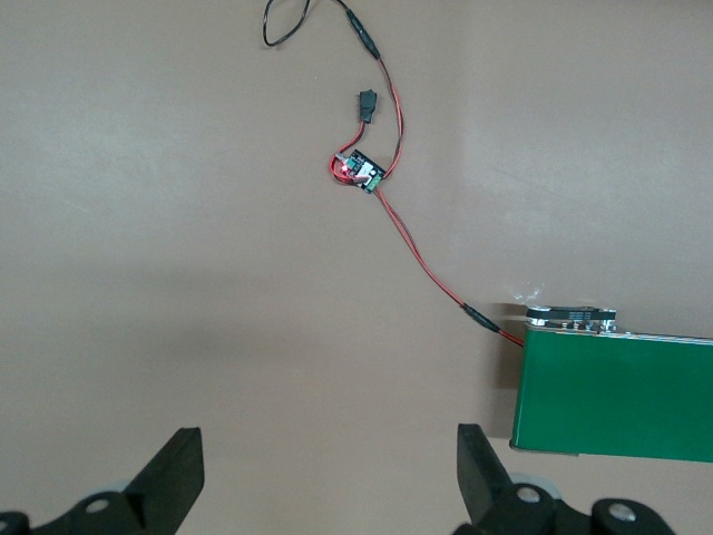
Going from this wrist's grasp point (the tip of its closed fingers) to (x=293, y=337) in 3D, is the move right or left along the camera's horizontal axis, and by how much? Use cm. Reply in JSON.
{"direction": "left", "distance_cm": 7.9}

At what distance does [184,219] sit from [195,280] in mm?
82

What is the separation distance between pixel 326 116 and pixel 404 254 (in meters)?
0.20

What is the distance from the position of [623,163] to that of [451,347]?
32.5 cm

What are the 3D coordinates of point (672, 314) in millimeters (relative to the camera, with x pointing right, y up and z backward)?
(420, -57, -576)

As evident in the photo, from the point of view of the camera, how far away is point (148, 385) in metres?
0.59

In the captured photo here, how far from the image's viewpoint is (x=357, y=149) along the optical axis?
546 mm

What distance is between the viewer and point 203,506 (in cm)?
61.2

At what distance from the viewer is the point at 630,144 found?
1.802 feet

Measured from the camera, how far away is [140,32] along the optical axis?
535 mm

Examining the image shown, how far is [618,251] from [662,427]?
0.22 meters

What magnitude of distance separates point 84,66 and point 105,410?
0.46m

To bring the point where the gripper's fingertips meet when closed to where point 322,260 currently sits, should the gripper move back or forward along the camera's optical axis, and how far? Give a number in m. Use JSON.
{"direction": "forward", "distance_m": 0.405}

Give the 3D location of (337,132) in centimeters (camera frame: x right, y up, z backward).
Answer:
(-2.9, 17.9, -54.9)

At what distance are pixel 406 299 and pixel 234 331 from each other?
235 millimetres

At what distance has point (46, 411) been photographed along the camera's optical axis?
59.5cm

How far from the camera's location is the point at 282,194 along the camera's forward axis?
0.56 meters

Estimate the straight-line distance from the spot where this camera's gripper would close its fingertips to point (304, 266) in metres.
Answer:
0.42

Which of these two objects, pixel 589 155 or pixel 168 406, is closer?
pixel 589 155

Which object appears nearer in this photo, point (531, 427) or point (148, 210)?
point (531, 427)

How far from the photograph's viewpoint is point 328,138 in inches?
21.66

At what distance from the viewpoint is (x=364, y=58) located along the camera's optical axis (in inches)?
21.19

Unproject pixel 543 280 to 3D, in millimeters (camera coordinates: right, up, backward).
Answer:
(243, -10, -571)

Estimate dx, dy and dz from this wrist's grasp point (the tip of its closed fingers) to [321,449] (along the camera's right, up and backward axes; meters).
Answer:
(-0.044, -0.185, -0.437)

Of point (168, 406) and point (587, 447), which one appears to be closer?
point (587, 447)
